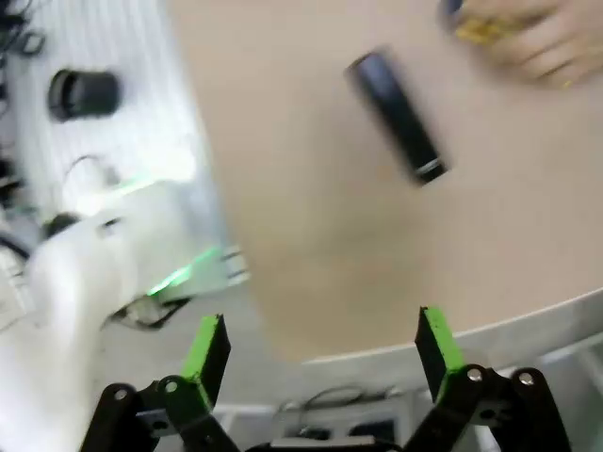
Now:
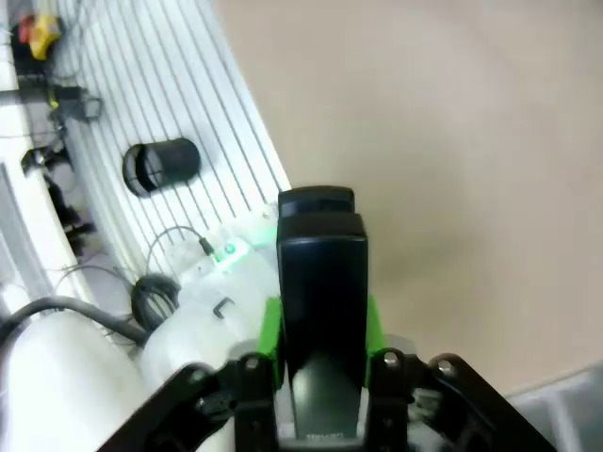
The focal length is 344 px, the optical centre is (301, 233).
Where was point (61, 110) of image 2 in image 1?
[4, 43]
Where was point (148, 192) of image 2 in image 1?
[69, 118]
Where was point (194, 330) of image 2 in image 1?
[82, 240]
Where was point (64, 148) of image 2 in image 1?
[4, 82]
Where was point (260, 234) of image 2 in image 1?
[167, 169]
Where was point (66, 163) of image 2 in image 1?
[3, 98]
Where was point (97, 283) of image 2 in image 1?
[13, 219]
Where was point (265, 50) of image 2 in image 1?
out of view
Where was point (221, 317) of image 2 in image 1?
[111, 233]
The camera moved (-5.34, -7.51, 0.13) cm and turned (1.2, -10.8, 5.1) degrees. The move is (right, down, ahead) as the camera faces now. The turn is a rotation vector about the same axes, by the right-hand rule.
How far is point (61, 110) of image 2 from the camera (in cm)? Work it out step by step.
Same point in image 1: (4, 43)
Lens distortion: too large to triangulate
Estimated depth ≈ 47.0 cm
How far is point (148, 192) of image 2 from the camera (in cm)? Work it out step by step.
Same point in image 1: (69, 118)
Lens distortion: too large to triangulate
Estimated depth ≈ 47.5 cm
